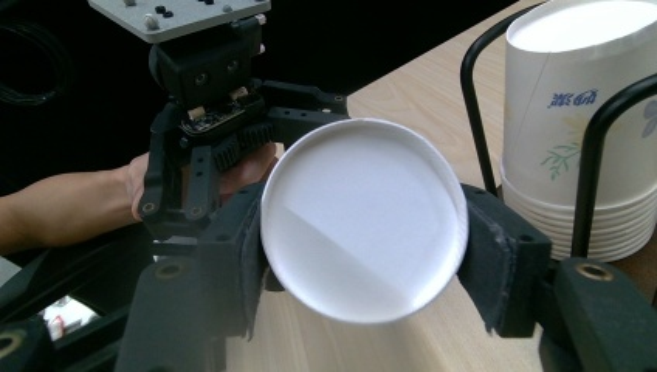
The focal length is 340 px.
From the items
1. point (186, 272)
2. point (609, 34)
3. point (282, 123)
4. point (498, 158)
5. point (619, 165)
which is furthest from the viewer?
point (498, 158)

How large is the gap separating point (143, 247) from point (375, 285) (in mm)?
368

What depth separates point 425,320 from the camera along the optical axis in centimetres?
21.1

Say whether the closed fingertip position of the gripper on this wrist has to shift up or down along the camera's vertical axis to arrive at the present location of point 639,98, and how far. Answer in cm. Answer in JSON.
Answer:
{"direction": "up", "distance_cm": 3.4}

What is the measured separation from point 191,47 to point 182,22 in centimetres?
1.5

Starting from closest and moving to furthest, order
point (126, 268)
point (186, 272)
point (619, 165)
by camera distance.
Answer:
point (186, 272) < point (619, 165) < point (126, 268)

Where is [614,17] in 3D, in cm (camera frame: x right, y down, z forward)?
(11.0, -6.4, 12.8)

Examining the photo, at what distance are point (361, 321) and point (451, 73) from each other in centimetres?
40.0

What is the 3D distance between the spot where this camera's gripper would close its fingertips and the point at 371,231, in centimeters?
3.2

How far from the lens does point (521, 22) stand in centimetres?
15.2

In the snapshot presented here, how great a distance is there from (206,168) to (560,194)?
6.69 inches

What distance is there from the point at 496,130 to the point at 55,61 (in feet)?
3.052

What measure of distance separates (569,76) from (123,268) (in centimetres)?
43.2

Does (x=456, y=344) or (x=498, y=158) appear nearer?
(x=456, y=344)

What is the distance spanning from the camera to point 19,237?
0.359 meters

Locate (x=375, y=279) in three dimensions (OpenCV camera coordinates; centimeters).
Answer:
(1.1, 2.2, 7.9)

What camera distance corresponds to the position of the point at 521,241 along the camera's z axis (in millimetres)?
69

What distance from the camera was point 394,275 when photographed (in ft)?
0.259

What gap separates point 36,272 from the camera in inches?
15.45

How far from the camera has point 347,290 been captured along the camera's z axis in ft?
0.256

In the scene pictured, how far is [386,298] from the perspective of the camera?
0.255 feet

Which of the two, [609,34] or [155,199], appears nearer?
[609,34]

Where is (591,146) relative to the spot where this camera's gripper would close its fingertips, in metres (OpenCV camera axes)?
(0.086, -0.021, 0.007)

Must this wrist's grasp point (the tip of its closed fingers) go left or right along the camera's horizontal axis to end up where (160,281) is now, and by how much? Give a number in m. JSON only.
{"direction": "left", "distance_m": 0.039}

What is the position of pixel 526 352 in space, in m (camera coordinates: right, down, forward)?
(0.105, 0.089, 0.177)

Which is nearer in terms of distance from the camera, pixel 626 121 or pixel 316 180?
pixel 316 180

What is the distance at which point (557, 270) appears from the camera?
0.067m
